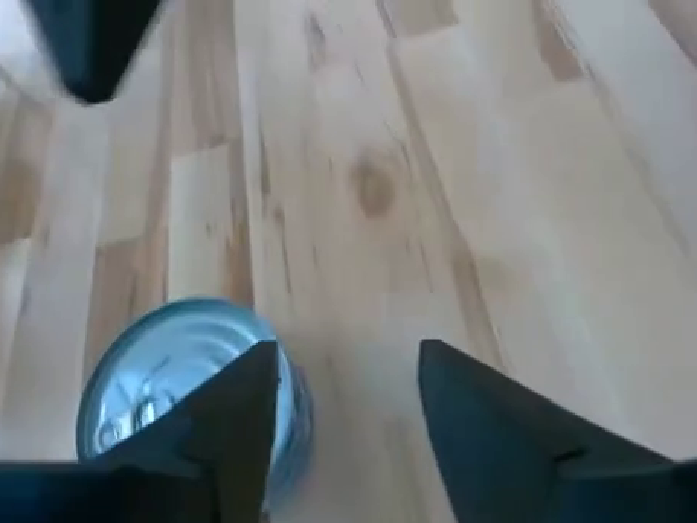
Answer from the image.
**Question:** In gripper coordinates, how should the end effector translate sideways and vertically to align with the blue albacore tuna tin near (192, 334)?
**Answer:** left: 0.055m, then down: 0.029m

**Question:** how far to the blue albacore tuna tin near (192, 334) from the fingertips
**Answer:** about 0.095m

